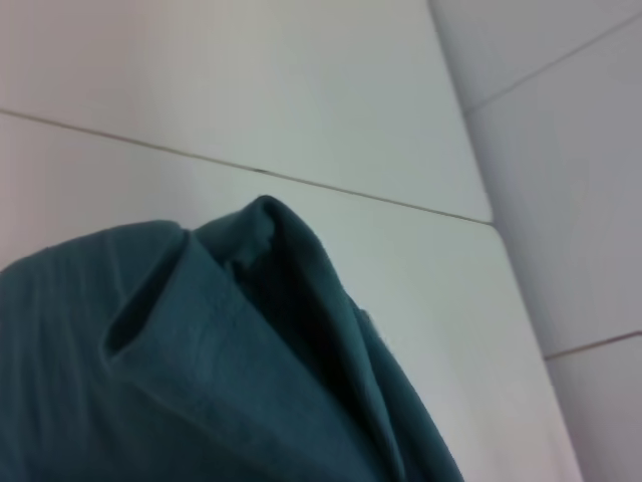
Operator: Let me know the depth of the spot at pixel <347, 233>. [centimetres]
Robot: 58.8 centimetres
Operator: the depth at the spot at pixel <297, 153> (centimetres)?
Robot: 57.4 centimetres
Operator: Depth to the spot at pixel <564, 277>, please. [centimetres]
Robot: 83.6 centimetres
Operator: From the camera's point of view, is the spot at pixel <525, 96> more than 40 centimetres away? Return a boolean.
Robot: true
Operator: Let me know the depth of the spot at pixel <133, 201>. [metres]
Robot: 0.413 metres
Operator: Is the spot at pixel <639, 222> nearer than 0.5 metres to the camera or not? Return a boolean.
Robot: false
